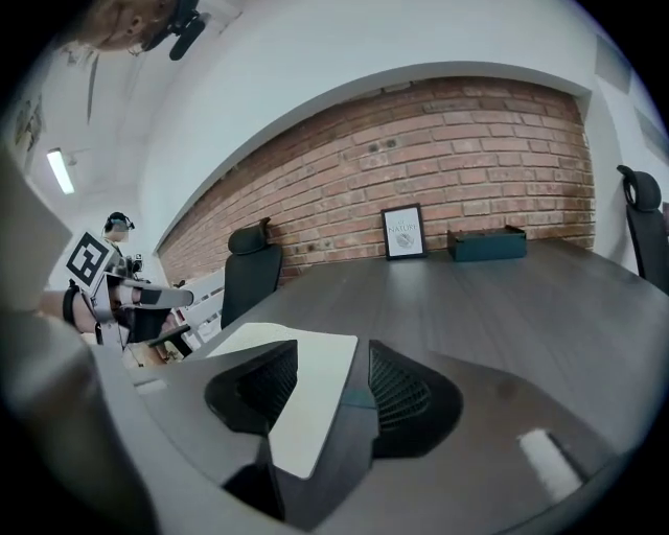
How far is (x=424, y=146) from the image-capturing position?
0.45 m

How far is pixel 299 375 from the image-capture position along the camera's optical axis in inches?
7.89

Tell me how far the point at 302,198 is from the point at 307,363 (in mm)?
687

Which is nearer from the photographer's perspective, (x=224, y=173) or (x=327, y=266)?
(x=327, y=266)

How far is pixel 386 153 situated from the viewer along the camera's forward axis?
20.29 inches

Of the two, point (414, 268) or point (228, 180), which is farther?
point (228, 180)

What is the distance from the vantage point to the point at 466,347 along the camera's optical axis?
0.552 ft

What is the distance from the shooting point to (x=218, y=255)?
1158 mm

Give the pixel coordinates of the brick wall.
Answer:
[471,156]

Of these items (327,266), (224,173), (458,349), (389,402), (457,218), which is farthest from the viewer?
(224,173)

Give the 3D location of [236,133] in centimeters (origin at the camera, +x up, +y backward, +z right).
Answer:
(64.3, -56.5, -47.0)

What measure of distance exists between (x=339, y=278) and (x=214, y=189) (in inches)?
44.82

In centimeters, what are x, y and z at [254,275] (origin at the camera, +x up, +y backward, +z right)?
(-5.1, -71.5, -37.9)

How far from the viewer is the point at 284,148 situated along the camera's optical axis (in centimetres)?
65.4

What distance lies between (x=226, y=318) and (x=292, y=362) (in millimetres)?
936

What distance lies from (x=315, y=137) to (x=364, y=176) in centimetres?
29.2

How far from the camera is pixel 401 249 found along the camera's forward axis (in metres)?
0.57

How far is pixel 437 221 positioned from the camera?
0.53 meters
